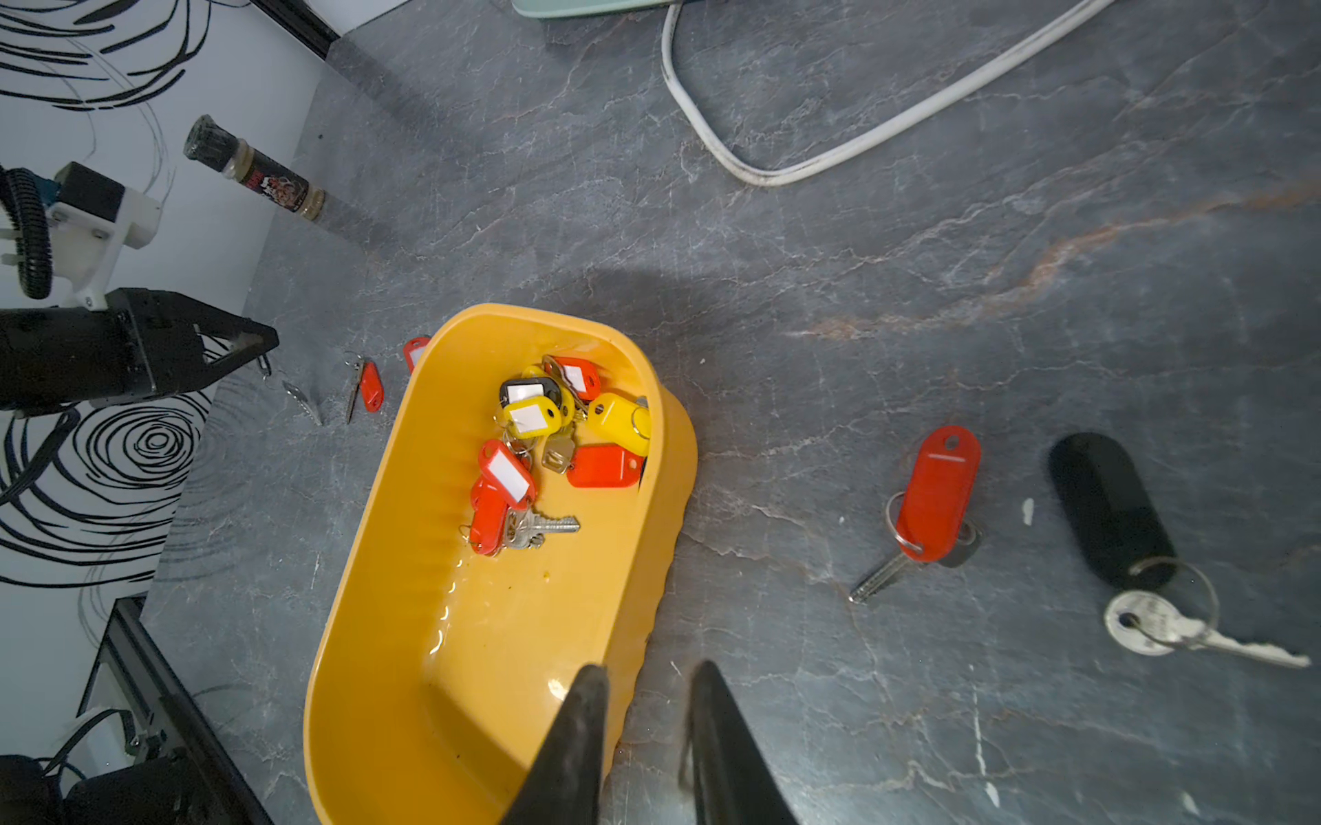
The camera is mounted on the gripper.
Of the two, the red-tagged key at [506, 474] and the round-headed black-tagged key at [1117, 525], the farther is the red-tagged key.
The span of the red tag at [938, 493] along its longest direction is 4.9cm.
